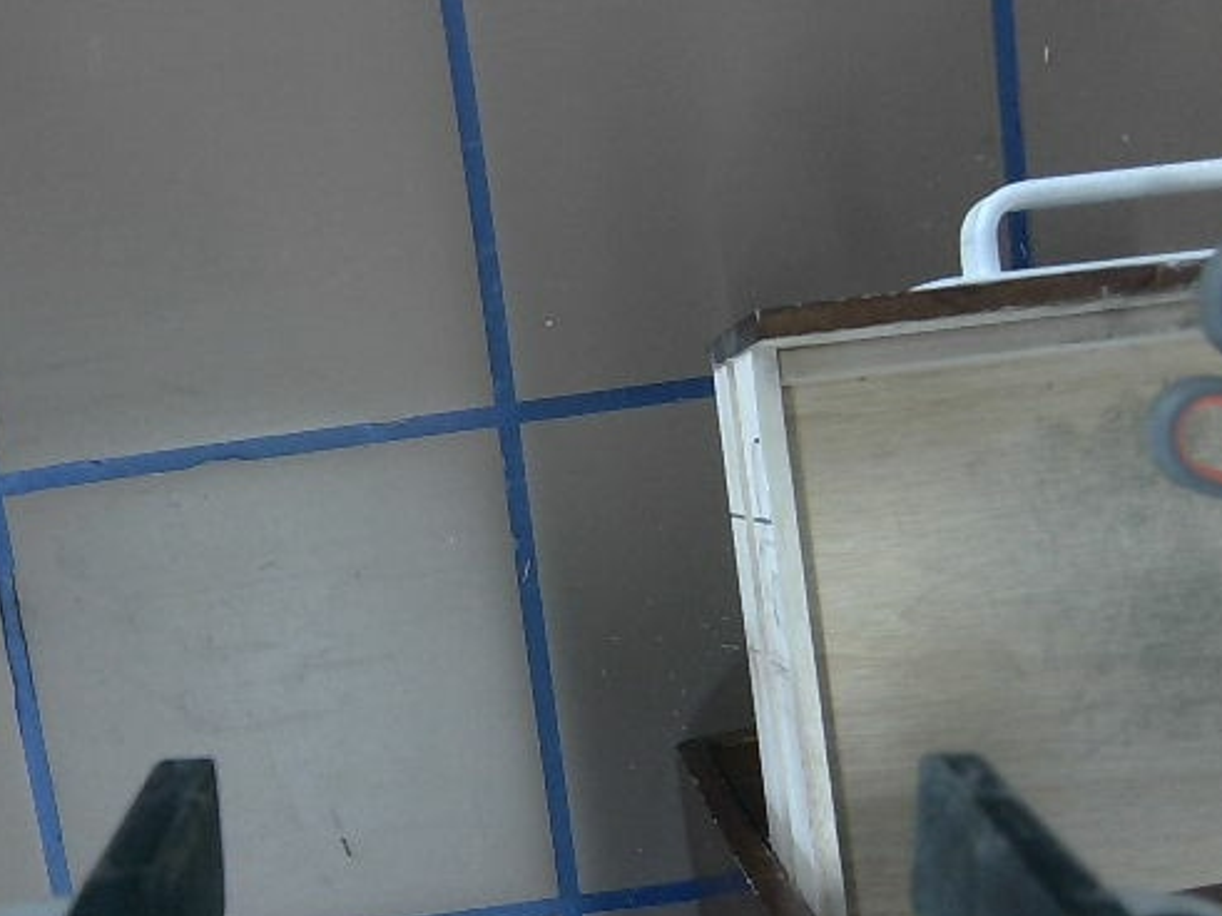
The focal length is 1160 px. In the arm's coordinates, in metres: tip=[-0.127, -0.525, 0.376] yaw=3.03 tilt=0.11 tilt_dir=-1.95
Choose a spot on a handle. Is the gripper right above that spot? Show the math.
Handle: at (1213, 172)
Going straight down, the gripper lands at: (503, 490)
Offset right in the picture ≈ 0.232 m
Offset up in the picture ≈ 0.116 m
Picture right, in the arm's axes = (cos(yaw), sin(yaw)) = (cos(3.03), sin(3.03)) = (-0.994, 0.111)
Picture up, in the arm's axes = (-sin(yaw), cos(yaw)) = (-0.111, -0.994)
Move = offset right × picture right + offset up × picture up = 0.232 × (-0.994, 0.111) + 0.116 × (-0.111, -0.994) = (-0.243, -0.090) m
New position = tip + move = (-0.127, -0.525) + (-0.243, -0.090) = (-0.370, -0.615) m
Length of the move = √((-0.243)² + (-0.090)²) = 0.259 m
Lined up (within 0.02 m)? 0.259 ≥ 0.02, so no
